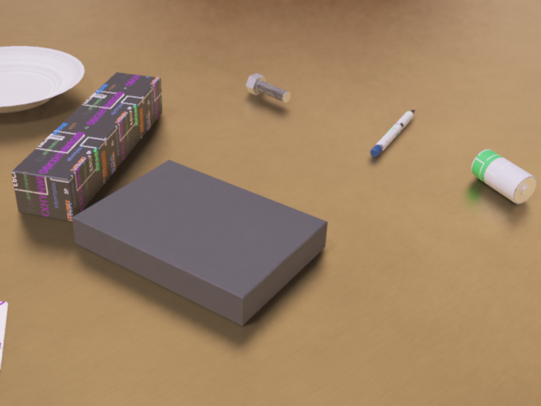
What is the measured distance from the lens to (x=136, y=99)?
0.649 m

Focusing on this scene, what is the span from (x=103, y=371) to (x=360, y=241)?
0.708 feet

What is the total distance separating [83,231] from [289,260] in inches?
5.85

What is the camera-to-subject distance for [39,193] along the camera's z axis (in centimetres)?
54.2

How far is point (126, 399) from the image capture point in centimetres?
40.5

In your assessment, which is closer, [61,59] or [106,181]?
[106,181]

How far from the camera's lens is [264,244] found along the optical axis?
49.4cm

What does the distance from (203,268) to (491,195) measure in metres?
0.271

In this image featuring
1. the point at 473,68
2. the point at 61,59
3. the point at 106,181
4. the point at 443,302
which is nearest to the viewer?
the point at 443,302

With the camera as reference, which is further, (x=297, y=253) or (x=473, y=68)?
(x=473, y=68)

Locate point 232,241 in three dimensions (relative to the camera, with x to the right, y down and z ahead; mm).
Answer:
(-26, 27, 495)

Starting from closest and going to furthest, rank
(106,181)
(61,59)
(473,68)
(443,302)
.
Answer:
(443,302) < (106,181) < (61,59) < (473,68)

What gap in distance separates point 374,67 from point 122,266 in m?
0.448

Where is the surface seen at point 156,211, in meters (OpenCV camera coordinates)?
(-0.082, 0.006, 0.523)

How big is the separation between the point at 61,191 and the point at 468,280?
0.303 metres

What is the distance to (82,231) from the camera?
20.21 inches

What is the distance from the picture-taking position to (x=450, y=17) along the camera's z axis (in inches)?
39.38

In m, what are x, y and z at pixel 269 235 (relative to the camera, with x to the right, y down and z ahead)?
(-0.001, 0.022, 0.504)

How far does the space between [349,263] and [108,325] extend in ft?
0.572

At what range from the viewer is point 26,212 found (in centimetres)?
55.4

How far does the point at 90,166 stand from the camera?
563 mm

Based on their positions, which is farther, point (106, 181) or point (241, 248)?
point (106, 181)

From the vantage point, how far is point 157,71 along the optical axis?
0.800m
